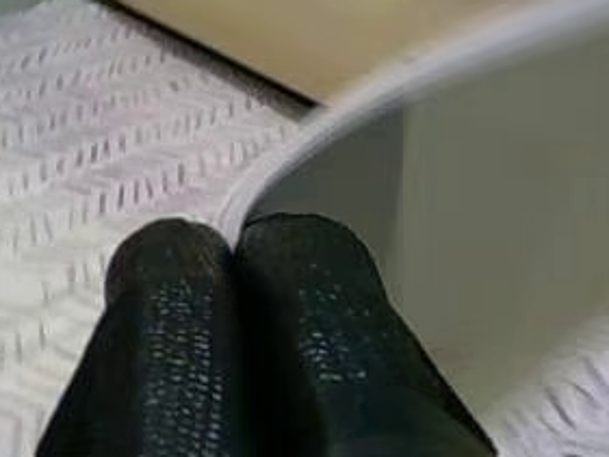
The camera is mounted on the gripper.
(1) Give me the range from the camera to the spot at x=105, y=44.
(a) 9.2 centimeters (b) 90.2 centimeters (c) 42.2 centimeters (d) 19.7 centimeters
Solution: (b)
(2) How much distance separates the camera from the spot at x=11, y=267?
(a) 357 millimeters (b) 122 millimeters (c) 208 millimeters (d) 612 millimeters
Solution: (d)
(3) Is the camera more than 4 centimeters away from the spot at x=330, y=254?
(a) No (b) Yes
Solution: (b)
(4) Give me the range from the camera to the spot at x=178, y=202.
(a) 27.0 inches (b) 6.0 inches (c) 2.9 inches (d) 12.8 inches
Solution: (a)
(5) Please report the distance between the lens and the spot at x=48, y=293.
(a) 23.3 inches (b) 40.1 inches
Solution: (a)
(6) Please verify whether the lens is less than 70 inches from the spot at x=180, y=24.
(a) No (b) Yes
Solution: (b)
